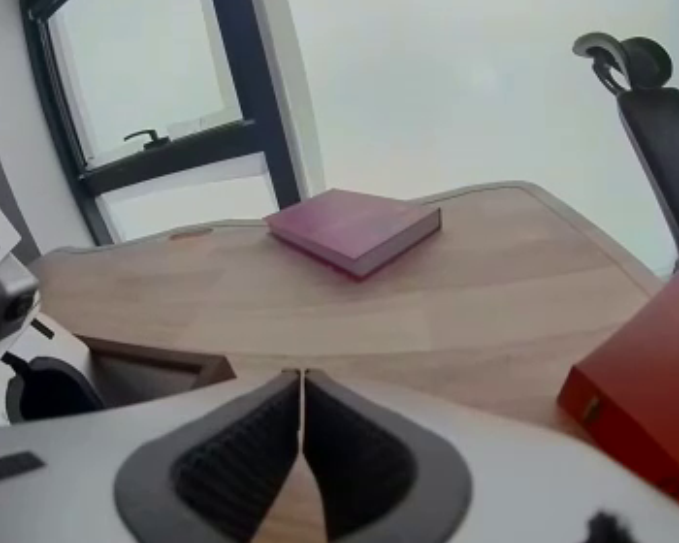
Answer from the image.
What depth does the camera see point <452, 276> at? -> 308 millimetres
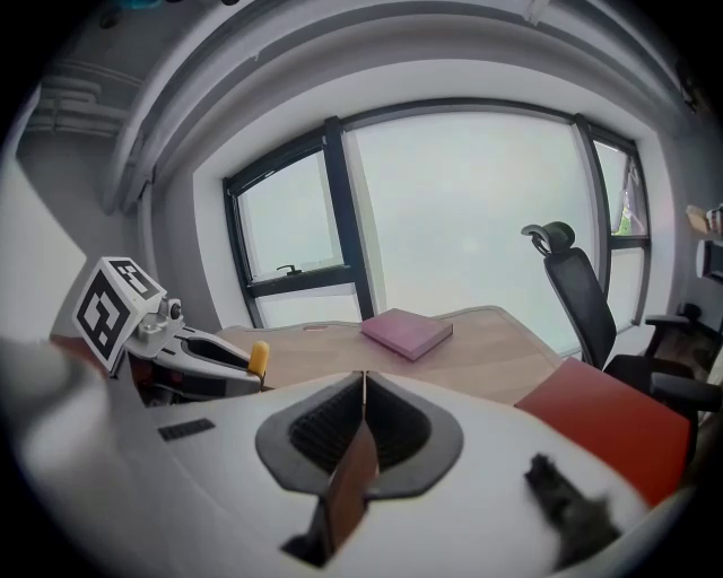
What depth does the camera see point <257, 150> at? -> 815 millimetres
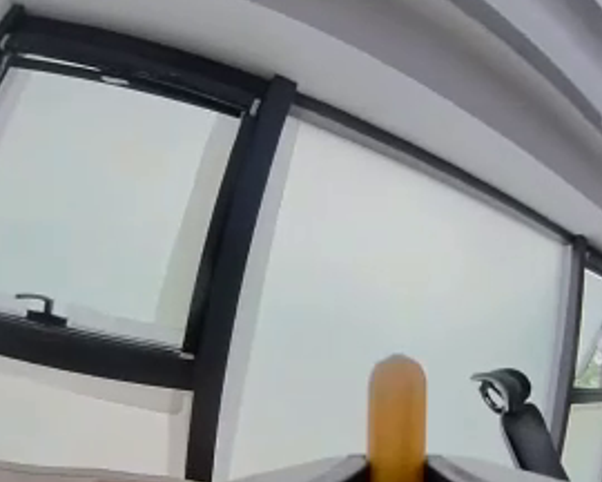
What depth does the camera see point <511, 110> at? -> 1009 millimetres
